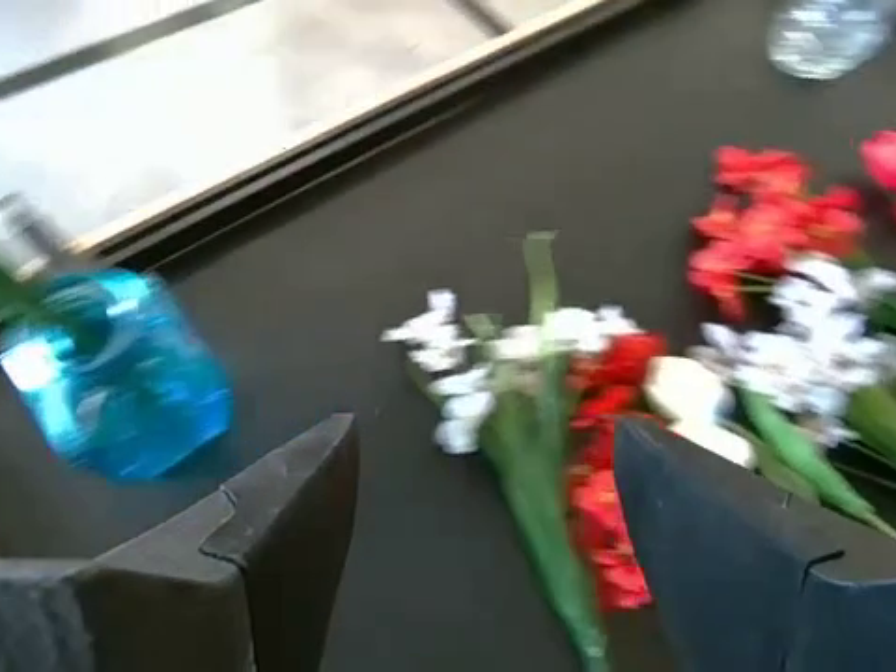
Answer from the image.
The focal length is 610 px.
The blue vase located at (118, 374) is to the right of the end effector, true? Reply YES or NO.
NO

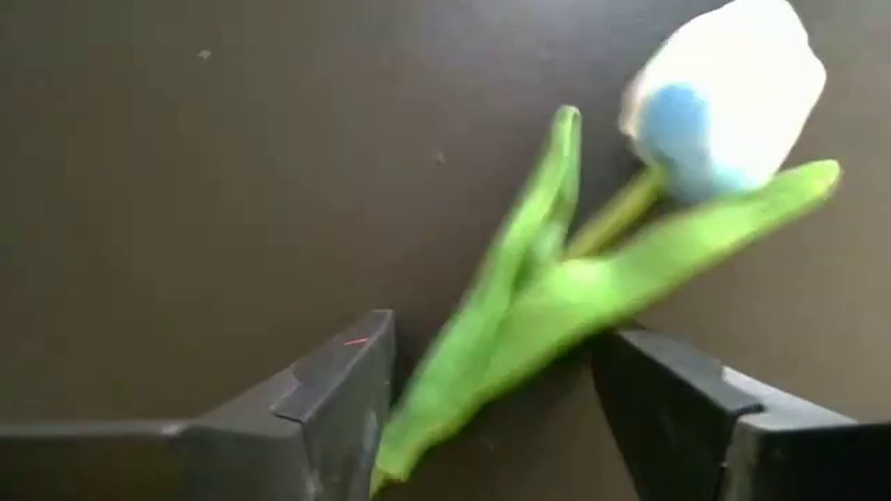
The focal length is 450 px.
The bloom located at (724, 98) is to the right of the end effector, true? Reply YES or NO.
YES

